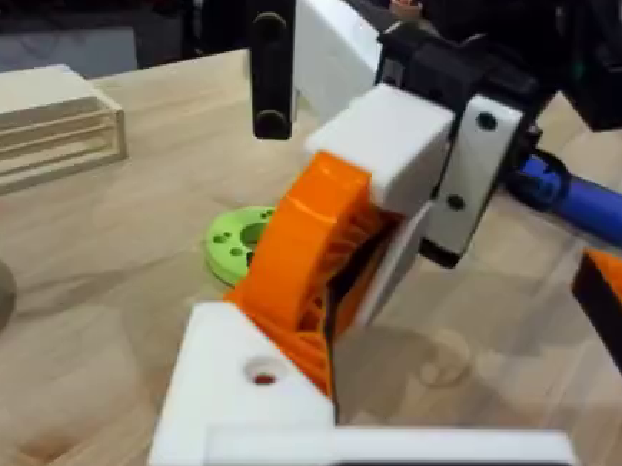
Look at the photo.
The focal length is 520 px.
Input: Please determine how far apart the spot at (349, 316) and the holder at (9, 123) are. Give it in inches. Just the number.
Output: 15.1
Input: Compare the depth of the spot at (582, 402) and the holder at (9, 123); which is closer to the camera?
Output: spot at (582, 402)
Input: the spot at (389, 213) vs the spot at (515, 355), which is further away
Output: spot at (515, 355)
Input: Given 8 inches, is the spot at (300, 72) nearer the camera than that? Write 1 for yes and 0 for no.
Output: 0
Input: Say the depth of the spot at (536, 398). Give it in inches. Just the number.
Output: 13.9
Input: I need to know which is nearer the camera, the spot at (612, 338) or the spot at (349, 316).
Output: spot at (612, 338)
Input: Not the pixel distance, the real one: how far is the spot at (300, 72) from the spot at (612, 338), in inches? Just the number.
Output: 8.5
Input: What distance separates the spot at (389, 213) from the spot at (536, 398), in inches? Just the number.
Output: 9.6
